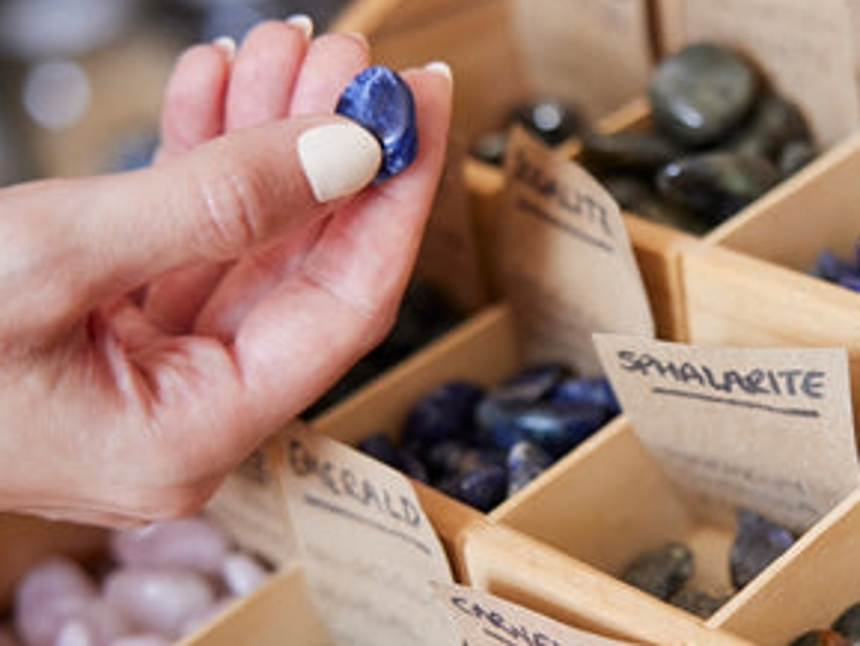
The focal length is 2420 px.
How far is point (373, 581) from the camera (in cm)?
50.9
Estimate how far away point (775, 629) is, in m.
0.47
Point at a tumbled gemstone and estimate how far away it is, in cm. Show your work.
Location: (715, 183)
Edges: (656, 189), (778, 177)
Size in pixels = sqrt((778 - 656)**2 + (189 - 177)**2) = 123 px
Physical size ~ 2.8 cm
Distance = focal length * physical size / size in pixels = 2420 * 2.8 / 123 = 55.1 cm
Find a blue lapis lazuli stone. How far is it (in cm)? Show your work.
Location: (382, 117)
Edges: (364, 69), (403, 168)
Size in pixels = sqrt((403 - 364)**2 + (168 - 69)**2) = 106 px
Physical size ~ 2.0 cm
Distance = focal length * physical size / size in pixels = 2420 * 2.0 / 106 = 45.7 cm
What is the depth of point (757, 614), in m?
0.46
